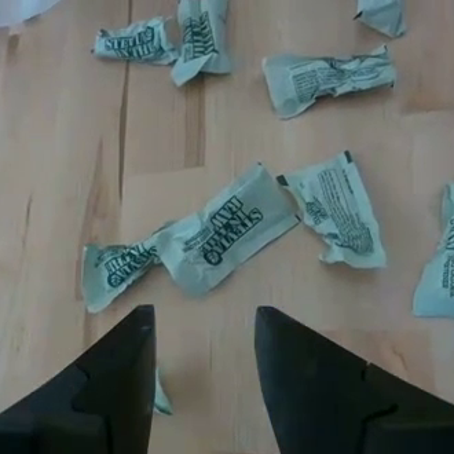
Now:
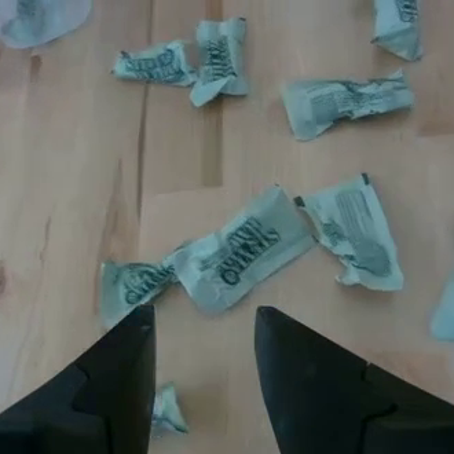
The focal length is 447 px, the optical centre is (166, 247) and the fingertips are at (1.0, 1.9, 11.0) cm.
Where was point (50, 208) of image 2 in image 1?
[29, 191]
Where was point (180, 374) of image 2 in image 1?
[164, 356]
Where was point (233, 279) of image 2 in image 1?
[215, 260]
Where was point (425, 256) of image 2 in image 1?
[408, 233]
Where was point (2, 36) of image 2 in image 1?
out of view
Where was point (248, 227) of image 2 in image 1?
[230, 207]
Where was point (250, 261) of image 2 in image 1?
[233, 241]
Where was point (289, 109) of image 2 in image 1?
[271, 86]
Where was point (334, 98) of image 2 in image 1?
[317, 75]
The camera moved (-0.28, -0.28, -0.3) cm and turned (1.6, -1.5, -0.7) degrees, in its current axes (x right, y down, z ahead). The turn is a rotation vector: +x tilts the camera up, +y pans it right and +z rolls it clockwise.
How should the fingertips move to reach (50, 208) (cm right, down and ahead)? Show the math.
Same point in image 1: (29, 191)
Lens distortion: small
Corrected for the turn = (29, 191) rotated by (-1.6, 1.5, 0.7) degrees = (43, 202)
Parallax in x = 43 - 50 = -7 px, too small to triangulate
Estimated depth: about 25.2 cm
Right of the camera = (x - centre x) * depth / focal length = (50 - 166) * 25.2 / 447 = -6.5 cm
Down from the camera = (y - centre y) * depth / focal length = (208 - 247) * 25.2 / 447 = -2.2 cm
From the fingertips = (right, down, depth) - fingertips = (-6.5, -2.2, 25.2) - (1.0, 1.9, 11.0) = (-7.5, -4.1, 14.2) cm
Between the fingers? no
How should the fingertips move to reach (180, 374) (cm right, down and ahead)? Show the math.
Same point in image 1: (164, 356)
Lens distortion: small
Corrected for the turn = (164, 356) rotated by (-1.6, 1.5, 0.7) degrees = (174, 369)
Parallax in x = 174 - 180 = -6 px, too small to triangulate
Estimated depth: about 19.8 cm
Right of the camera = (x - centre x) * depth / focal length = (180 - 166) * 19.8 / 447 = 0.6 cm
Down from the camera = (y - centre y) * depth / focal length = (374 - 247) * 19.8 / 447 = 5.6 cm
From the fingertips = (right, down, depth) - fingertips = (0.6, 5.6, 19.8) - (1.0, 1.9, 11.0) = (-0.4, 3.7, 8.8) cm
Between the fingers? no
